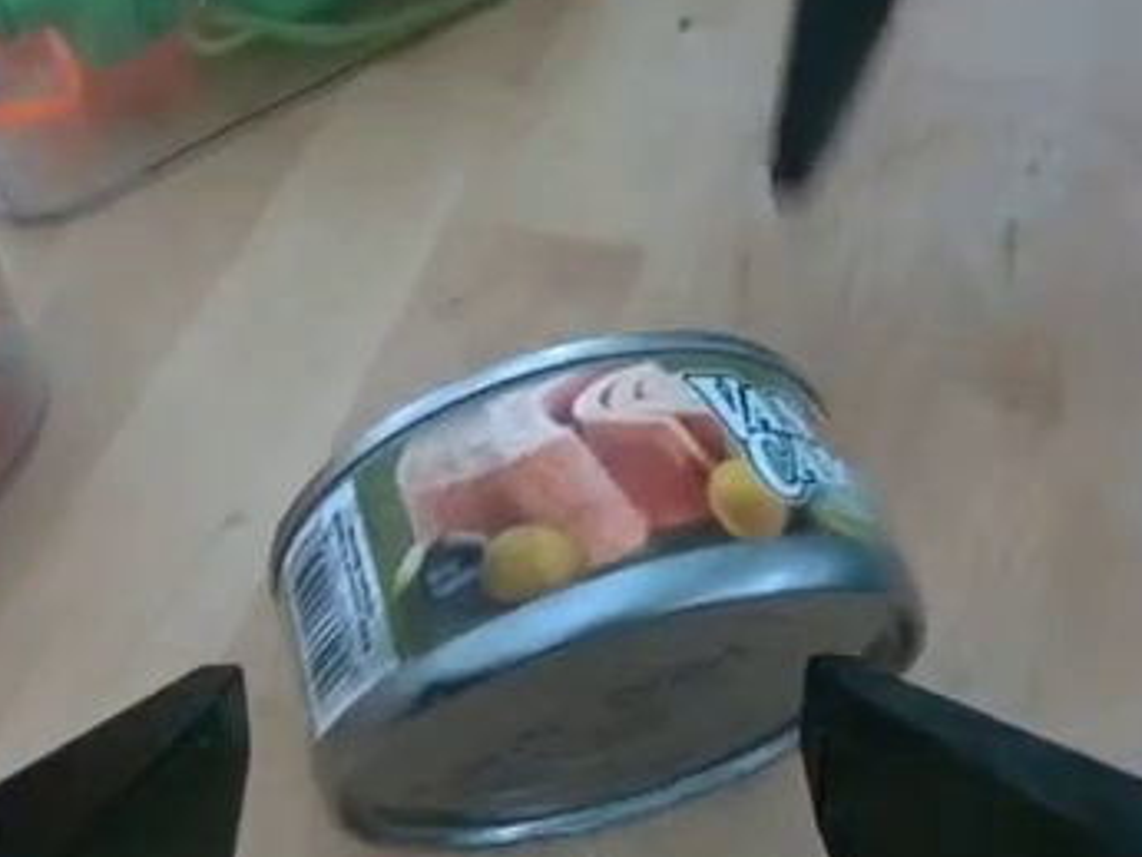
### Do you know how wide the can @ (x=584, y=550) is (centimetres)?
approx. 7.7 cm

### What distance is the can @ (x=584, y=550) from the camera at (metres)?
approx. 0.126 m

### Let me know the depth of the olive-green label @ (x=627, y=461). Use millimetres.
approx. 130 mm

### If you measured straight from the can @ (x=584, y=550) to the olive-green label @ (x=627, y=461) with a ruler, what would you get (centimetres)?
approx. 1.3 cm

